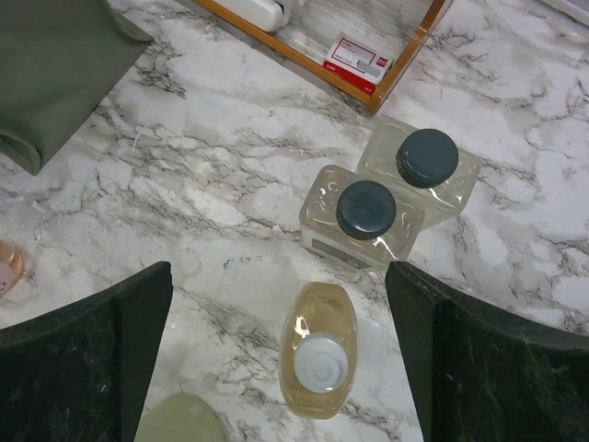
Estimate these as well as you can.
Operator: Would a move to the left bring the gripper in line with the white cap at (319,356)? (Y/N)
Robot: N
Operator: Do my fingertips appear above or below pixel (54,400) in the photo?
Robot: above
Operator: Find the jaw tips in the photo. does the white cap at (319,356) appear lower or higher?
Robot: lower
